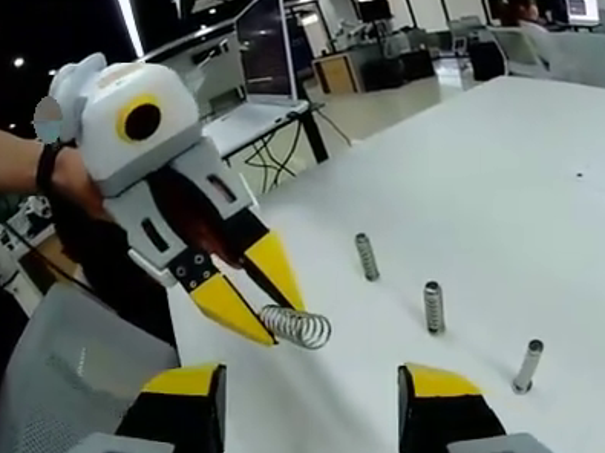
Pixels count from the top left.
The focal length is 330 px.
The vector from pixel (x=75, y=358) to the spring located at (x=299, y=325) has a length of 0.26 m.
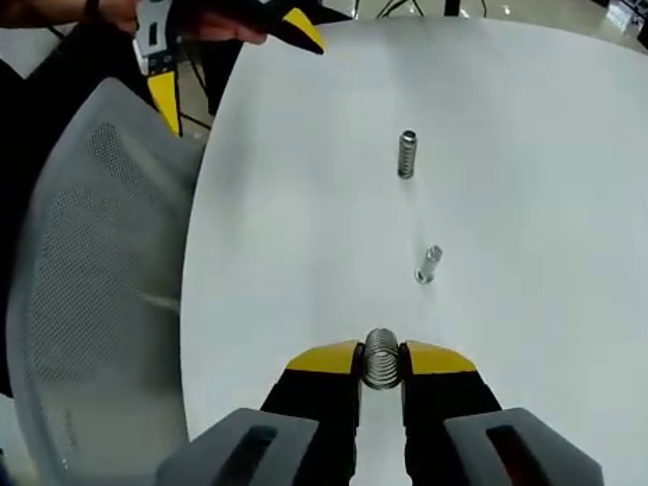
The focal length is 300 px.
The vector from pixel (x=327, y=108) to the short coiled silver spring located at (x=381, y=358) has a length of 0.32 m.
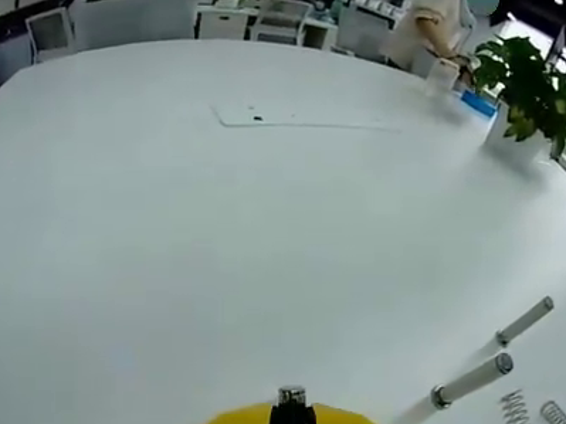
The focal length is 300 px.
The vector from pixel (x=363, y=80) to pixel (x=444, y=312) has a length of 0.67 m.
